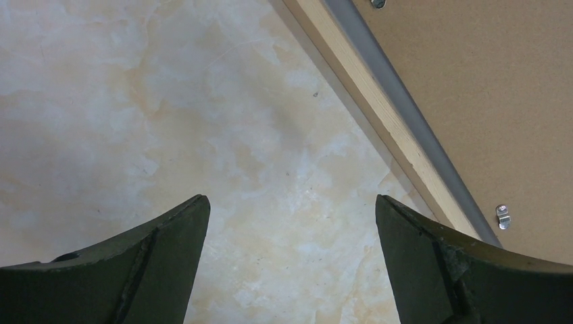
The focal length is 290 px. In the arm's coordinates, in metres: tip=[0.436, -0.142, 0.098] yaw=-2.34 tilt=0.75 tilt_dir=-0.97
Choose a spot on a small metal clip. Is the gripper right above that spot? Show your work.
Small metal clip: at (504, 219)
Where the gripper would land: (273, 173)
Offset right in the image ≈ 0.209 m
Offset up in the image ≈ -0.048 m
Image right, in the arm's axes = (cos(yaw), sin(yaw)) = (cos(-2.34), sin(-2.34)) = (-0.696, -0.718)
Image up, in the arm's axes = (-sin(yaw), cos(yaw)) = (0.718, -0.696)
Move = offset right · image right + offset up · image up = 0.209 · (-0.696, -0.718) + (-0.048) · (0.718, -0.696) = (-0.180, -0.117) m
Target = tip + move = (0.436, -0.142) + (-0.180, -0.117) = (0.256, -0.259) m
Distance to move = √((-0.180)² + (-0.117)²) = 0.215 m
Lined up (within 0.02 m)? 0.215 ≥ 0.02, so no
